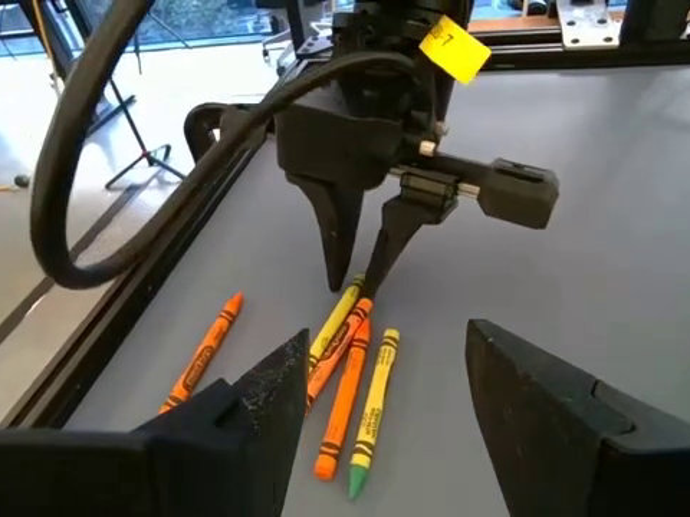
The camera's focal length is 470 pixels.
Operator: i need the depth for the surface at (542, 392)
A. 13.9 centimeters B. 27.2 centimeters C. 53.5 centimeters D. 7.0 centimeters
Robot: D
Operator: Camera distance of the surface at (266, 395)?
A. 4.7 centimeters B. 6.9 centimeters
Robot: B
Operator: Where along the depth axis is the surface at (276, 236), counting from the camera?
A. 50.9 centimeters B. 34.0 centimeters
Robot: B
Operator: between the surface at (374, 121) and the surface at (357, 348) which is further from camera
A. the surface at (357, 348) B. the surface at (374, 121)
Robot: A
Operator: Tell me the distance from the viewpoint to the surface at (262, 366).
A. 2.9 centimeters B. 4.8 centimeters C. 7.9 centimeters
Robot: C
